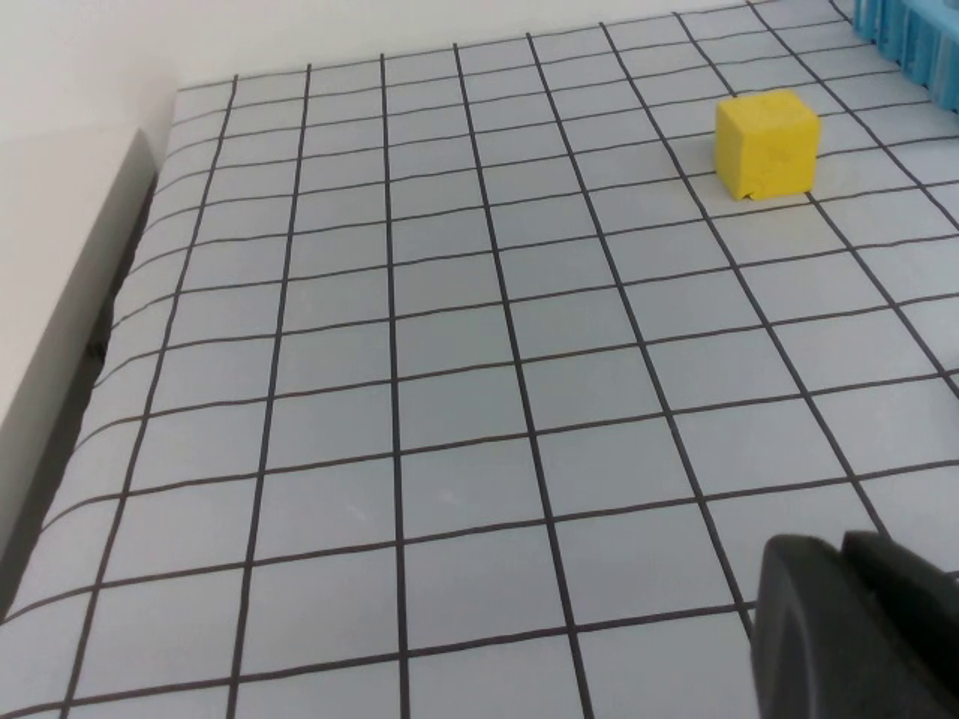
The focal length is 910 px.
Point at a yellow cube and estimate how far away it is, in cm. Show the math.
Location: (766, 141)
Endpoints: (767, 92), (767, 198)
Apparent size = 198 − 92 = 106 px
Actual size ≈ 4.9 cm
Depth = focal length × actual size / apparent size = 910 × 4.9 / 106 = 42.1 cm
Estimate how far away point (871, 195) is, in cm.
41.5
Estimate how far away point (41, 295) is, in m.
0.48
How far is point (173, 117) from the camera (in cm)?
62.1
